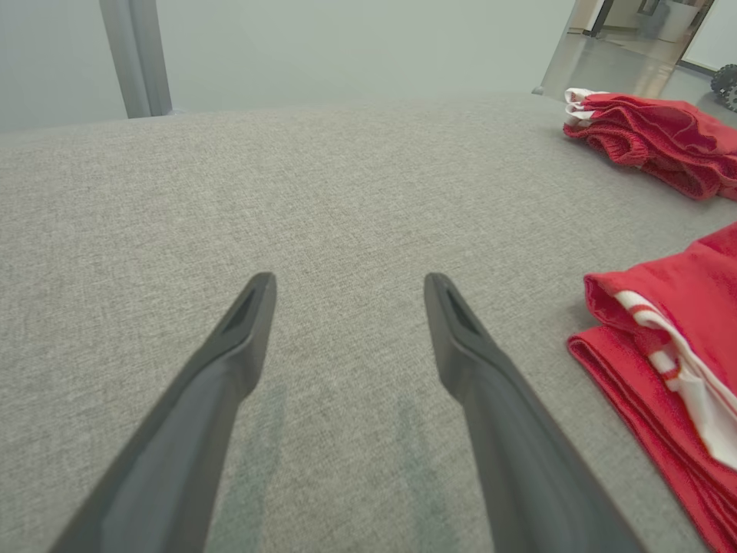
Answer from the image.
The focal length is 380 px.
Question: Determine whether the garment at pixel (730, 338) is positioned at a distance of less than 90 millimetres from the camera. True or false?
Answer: False

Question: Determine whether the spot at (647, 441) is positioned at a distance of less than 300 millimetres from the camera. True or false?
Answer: True

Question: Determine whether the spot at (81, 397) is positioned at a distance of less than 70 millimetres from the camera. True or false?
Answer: False

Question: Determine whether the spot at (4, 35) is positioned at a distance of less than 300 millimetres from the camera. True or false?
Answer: False

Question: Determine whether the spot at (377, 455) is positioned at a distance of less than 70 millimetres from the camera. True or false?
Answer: False

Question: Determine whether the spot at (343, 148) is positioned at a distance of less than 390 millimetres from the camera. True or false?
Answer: True

